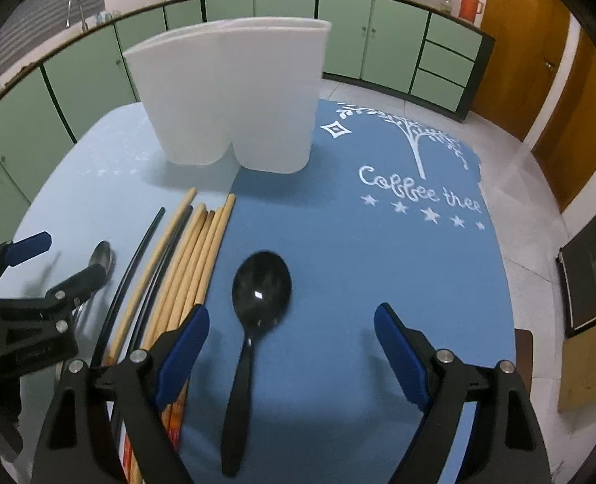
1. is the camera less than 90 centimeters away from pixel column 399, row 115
Nope
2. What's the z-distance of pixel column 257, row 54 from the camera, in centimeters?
~10.8 centimeters
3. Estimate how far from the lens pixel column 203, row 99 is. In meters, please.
~0.146 meters
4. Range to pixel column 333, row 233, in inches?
~6.6 inches
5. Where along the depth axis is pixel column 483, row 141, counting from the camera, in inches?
~49.8 inches
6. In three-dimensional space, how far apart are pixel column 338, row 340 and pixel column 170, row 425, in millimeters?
~111 millimeters
